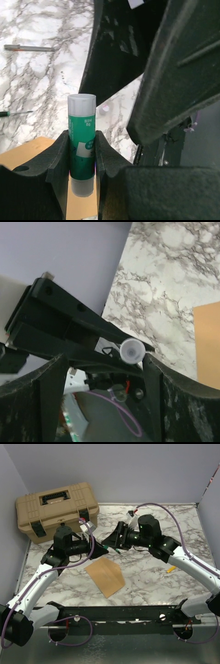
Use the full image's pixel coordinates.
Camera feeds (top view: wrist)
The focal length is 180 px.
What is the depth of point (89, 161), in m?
0.126
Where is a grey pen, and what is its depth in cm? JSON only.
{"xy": [29, 48], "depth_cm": 47.1}
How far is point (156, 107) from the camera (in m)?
0.075
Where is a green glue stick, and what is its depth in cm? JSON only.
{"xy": [81, 137], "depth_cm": 12.1}
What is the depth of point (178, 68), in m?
0.075
